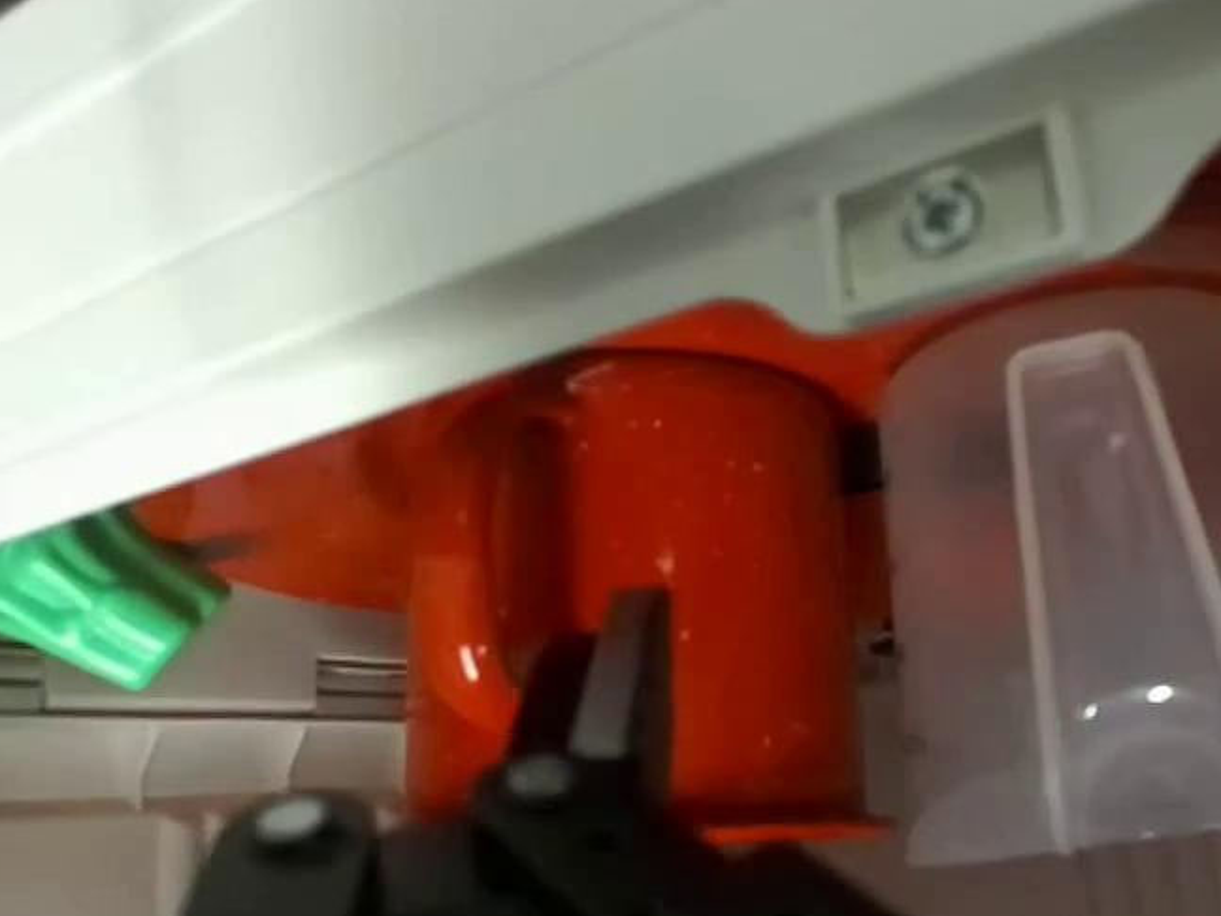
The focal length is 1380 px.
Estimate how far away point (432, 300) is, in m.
0.13
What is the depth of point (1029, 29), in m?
0.10
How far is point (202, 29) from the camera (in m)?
0.15
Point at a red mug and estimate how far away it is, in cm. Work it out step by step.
Location: (637, 470)
Edge pixels: (409, 596), (852, 596)
Apparent size = 852 − 409 = 443 px
Actual size ≈ 7.6 cm
Distance = focal length × actual size ÷ apparent size = 1380 × 7.6 ÷ 443 = 23.7 cm
